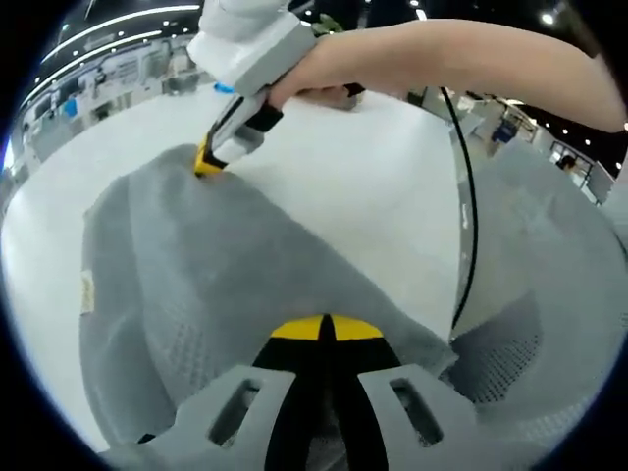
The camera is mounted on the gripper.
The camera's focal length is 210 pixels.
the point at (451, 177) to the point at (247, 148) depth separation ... 19.8 cm
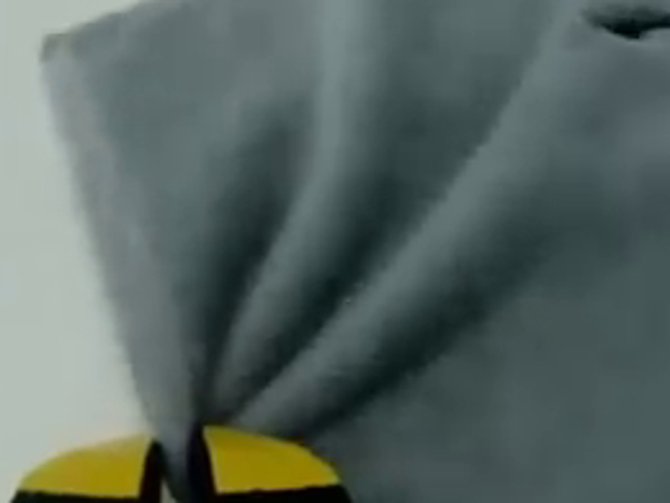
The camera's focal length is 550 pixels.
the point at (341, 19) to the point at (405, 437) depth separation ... 4.6 cm
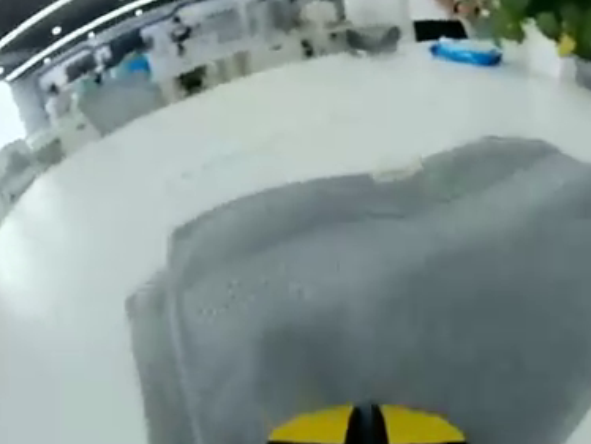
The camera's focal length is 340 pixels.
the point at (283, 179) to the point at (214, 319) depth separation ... 16.7 cm
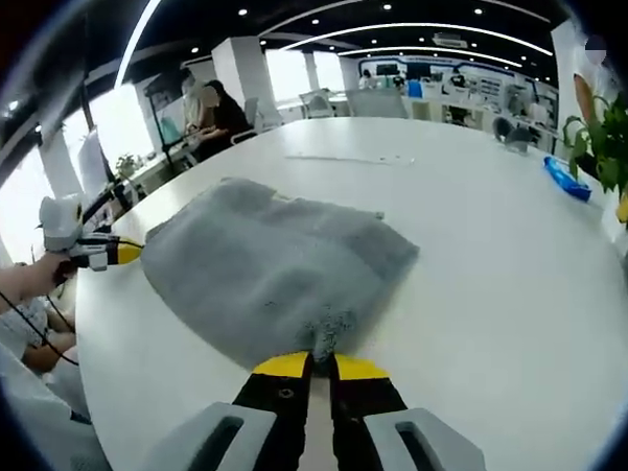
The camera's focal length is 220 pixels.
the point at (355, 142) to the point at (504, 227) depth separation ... 32.0 cm
